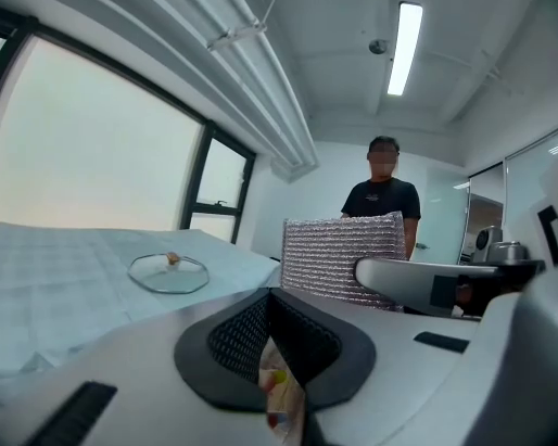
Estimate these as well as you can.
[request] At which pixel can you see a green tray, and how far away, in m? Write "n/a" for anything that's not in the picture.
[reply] n/a
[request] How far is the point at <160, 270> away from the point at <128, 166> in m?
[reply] 0.99 meters
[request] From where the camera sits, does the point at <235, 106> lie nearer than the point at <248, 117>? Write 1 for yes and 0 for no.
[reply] 1
